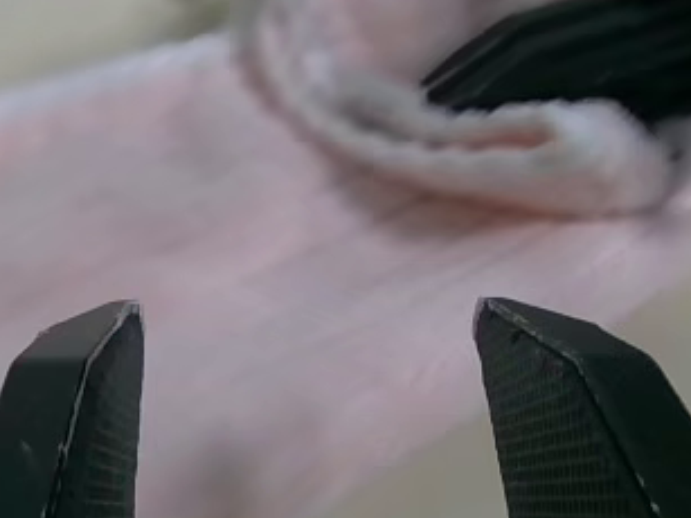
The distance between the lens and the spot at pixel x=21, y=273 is 159 millimeters.
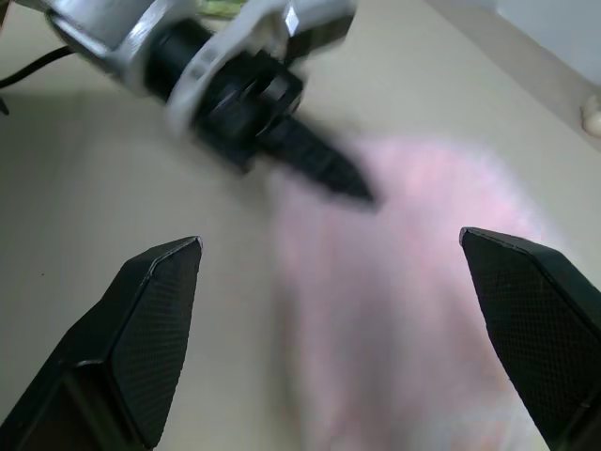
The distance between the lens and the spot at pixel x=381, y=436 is 153 millimeters.
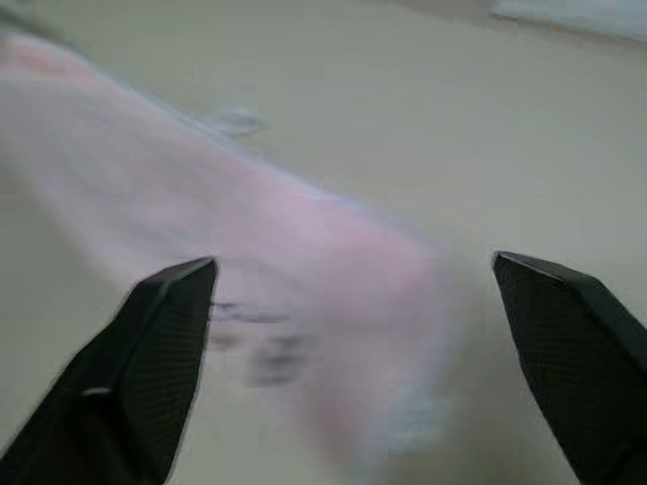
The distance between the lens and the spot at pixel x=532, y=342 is 84 millimeters.
